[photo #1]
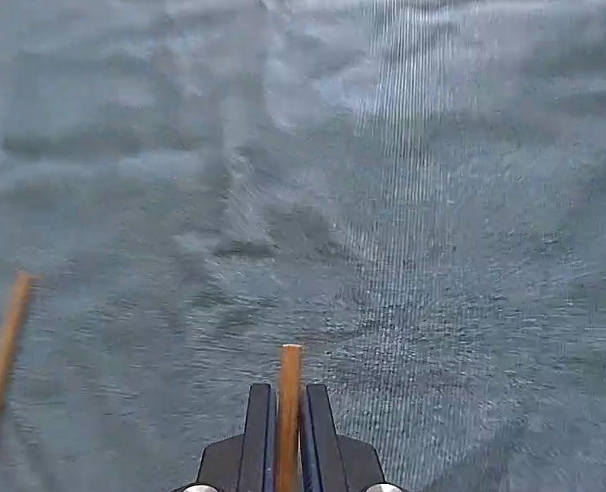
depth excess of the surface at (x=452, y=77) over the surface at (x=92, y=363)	3 centimetres
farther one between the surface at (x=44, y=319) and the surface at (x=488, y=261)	the surface at (x=44, y=319)
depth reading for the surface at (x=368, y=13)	21 centimetres
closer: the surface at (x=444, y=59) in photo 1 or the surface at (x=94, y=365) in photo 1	the surface at (x=94, y=365) in photo 1
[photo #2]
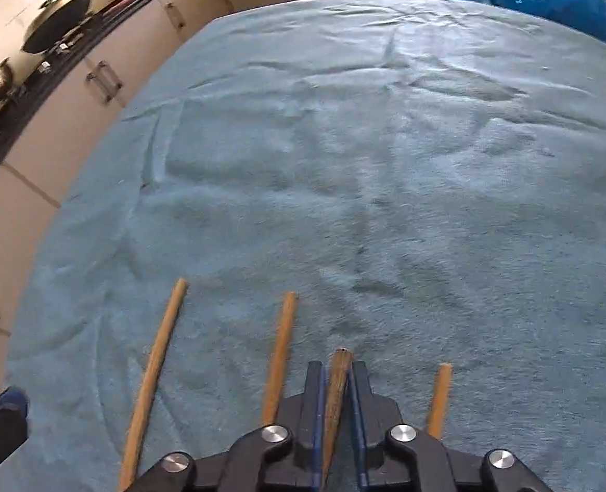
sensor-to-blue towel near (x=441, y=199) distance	14 centimetres
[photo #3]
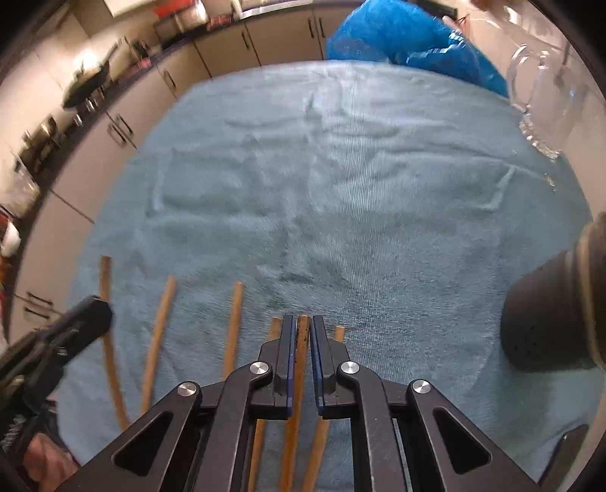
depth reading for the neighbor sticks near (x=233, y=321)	15 centimetres
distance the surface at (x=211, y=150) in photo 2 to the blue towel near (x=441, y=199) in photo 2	14 centimetres
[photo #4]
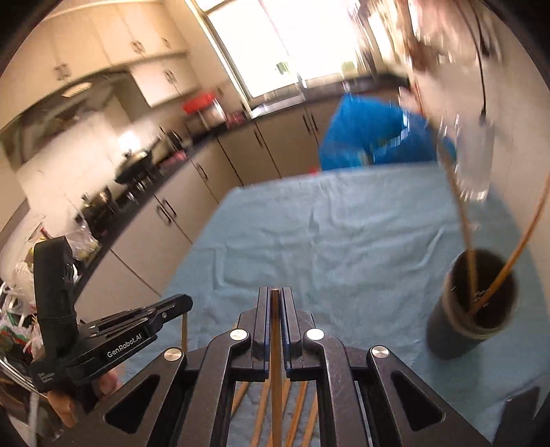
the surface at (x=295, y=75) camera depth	124 centimetres
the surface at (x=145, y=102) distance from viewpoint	105 centimetres
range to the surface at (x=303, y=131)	122 centimetres
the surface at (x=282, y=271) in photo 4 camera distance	32 centimetres
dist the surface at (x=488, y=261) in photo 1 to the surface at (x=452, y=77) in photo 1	8 centimetres
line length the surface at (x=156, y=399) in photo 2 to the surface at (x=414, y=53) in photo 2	27 centimetres
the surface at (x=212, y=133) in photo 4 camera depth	140 centimetres
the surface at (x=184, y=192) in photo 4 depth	113 centimetres
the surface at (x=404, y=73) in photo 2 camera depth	19 centimetres
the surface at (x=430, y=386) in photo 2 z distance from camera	10 centimetres
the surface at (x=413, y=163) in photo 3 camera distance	17 centimetres
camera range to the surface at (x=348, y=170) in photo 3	17 centimetres
